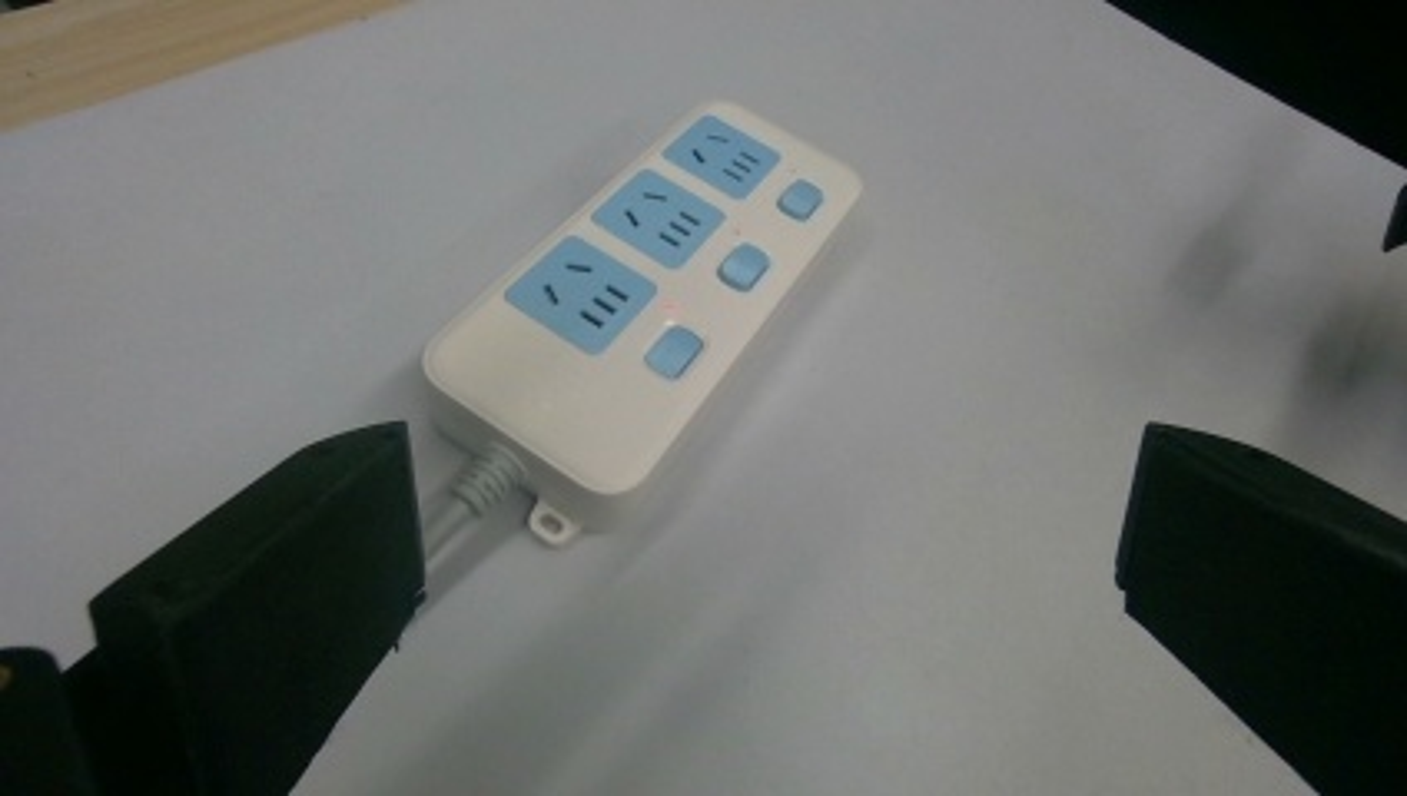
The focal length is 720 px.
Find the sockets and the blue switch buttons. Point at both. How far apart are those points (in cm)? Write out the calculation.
Sockets: at (662, 217), depth ≈ 23.6 cm
Blue switch buttons: at (741, 266), depth ≈ 22.9 cm
Gap in the image plane ≈ 3.1 cm
Depth gap = 23.6 − 22.9 = 0.7 cm
Distance = √(gap in the image plane² + depth gap²) = √(3.1² + 0.7²) = 3.2 cm
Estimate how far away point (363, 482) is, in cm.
7.4
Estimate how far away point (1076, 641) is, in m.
0.221
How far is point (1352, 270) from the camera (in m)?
0.354
